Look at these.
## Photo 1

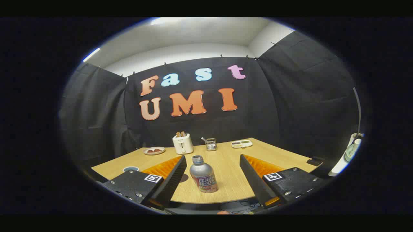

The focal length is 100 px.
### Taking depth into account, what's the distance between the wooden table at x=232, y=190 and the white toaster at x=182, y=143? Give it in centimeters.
55.5

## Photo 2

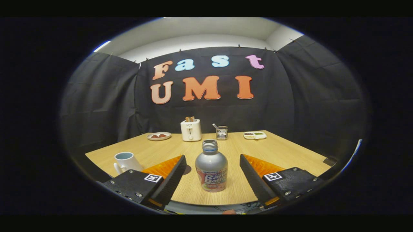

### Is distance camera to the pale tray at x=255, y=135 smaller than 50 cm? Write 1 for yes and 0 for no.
0

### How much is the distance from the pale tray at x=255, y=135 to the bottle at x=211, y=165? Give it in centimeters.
59.9

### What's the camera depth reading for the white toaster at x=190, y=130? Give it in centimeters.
70.2

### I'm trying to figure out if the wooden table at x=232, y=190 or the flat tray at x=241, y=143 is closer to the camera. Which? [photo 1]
wooden table

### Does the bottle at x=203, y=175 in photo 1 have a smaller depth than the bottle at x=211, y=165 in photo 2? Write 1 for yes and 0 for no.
0

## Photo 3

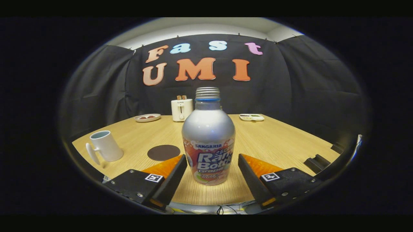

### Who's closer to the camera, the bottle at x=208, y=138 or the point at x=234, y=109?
bottle at x=208, y=138

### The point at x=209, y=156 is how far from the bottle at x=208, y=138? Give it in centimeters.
3.0

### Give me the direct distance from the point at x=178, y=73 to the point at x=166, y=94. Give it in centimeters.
25.8

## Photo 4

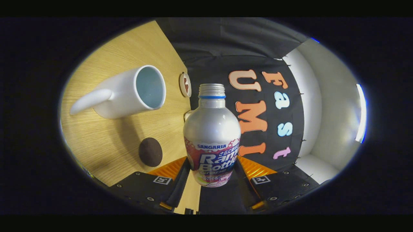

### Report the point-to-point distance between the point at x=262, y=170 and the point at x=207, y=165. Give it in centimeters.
6.4

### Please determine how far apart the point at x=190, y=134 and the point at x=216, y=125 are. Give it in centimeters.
2.8

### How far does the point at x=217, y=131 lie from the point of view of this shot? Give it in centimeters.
9.3

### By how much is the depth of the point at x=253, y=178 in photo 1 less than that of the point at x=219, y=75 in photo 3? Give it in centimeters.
75.9

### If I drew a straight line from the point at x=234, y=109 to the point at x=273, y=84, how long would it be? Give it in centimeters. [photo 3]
49.6

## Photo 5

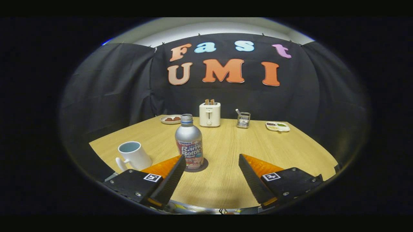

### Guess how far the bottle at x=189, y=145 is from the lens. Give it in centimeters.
23.7

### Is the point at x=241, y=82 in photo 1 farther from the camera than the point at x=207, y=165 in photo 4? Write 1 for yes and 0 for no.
1

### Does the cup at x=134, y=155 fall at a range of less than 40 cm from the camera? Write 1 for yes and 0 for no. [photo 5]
1

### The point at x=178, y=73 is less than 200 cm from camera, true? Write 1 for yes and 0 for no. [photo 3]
1

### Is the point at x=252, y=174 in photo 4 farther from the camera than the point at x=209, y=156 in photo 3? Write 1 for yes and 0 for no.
0

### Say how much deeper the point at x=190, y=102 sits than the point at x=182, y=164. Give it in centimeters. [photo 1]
88.6

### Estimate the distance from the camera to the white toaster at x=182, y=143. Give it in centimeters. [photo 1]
73.2

